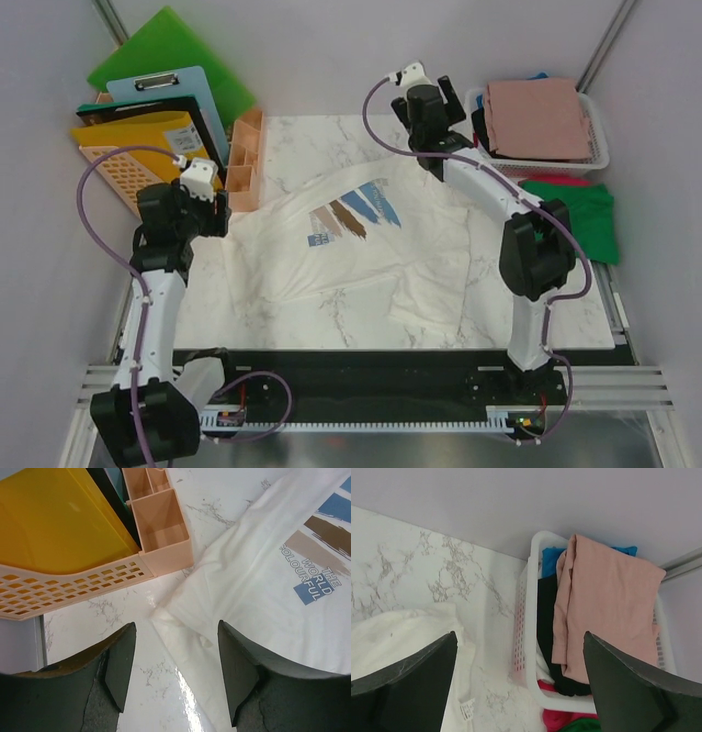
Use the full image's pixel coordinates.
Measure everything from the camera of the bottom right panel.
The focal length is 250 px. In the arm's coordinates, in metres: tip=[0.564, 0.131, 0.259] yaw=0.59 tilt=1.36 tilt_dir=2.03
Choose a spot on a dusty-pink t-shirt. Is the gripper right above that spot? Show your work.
Dusty-pink t-shirt: at (607, 603)
Going straight down, the gripper lands at: (425, 686)
Error right in the image ≈ 0.236 m
Error up in the image ≈ 0.132 m
Image right, in the arm's axes = (cos(yaw), sin(yaw)) = (cos(0.59), sin(0.59)) = (0.831, 0.556)
Image up, in the arm's axes = (-sin(yaw), cos(yaw)) = (-0.556, 0.831)
Move = error right · image right + error up · image up = 0.236 · (0.831, 0.556) + 0.132 · (-0.556, 0.831) = (0.123, 0.241) m
Goal = tip + move = (0.564, 0.131) + (0.123, 0.241) = (0.687, 0.372) m
Distance to move = √(0.123² + 0.241²) = 0.271 m
Lined up (within 0.02 m)? 0.271 ≥ 0.02, so no
